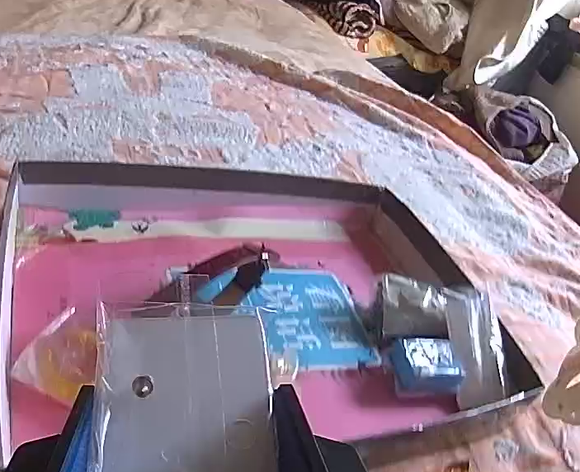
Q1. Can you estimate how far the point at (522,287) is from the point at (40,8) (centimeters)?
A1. They're about 91.5cm apart.

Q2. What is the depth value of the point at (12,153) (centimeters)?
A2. It's 36.6cm away.

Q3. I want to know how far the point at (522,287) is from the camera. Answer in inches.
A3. 17.6in from the camera.

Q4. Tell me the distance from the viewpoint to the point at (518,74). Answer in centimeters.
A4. The camera is 179.0cm from the point at (518,74).

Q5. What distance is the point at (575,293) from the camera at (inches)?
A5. It's roughly 18.7in from the lens.

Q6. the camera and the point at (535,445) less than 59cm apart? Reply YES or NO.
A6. YES

